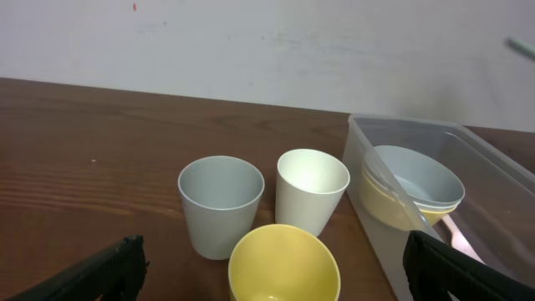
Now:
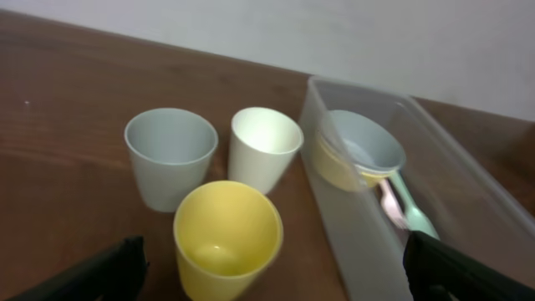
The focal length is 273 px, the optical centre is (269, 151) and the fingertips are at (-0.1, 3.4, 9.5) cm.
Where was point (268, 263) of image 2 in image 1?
out of view
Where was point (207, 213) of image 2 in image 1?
[260, 259]
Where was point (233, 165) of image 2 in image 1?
[281, 208]
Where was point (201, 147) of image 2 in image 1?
[249, 191]
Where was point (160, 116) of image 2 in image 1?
[209, 164]
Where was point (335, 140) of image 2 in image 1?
[385, 176]
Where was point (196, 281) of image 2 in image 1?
out of view
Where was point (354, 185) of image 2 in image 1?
[413, 223]
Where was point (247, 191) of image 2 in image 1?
[299, 234]
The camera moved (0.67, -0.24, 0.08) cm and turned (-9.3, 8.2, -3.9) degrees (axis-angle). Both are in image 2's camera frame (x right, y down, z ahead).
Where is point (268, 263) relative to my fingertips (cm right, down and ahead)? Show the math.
Same point in image 1: out of view, so can't triangulate
Estimated depth ≈ 18.1 cm
Right of the camera = (x - centre x) · depth / focal length = (268 - 269) · 18.1 / 273 = -0.1 cm
Down from the camera = (y - centre y) · depth / focal length = (263 - 151) · 18.1 / 273 = 7.4 cm
Offset = (right, down, depth) - fingertips = (-0.1, 7.4, 18.1) - (-0.1, 3.4, 9.5) = (0.0, 4.0, 8.6) cm
Between the fingers? no
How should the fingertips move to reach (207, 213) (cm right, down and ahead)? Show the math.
Same point in image 1: (260, 259)
Lens distortion: small
With the camera's turn undone = (260, 259) rotated by (9.3, -8.2, 3.9) degrees = (216, 210)
Shift in x = 216 - 207 = 9 px, too small to triangulate
Estimated depth ≈ 22.6 cm
Right of the camera = (x - centre x) · depth / focal length = (207 - 269) · 22.6 / 273 = -5.1 cm
Down from the camera = (y - centre y) · depth / focal length = (213 - 151) · 22.6 / 273 = 5.1 cm
Offset = (right, down, depth) - fingertips = (-5.1, 5.1, 22.6) - (-0.1, 3.4, 9.5) = (-5.0, 1.7, 13.1) cm
Between the fingers? no
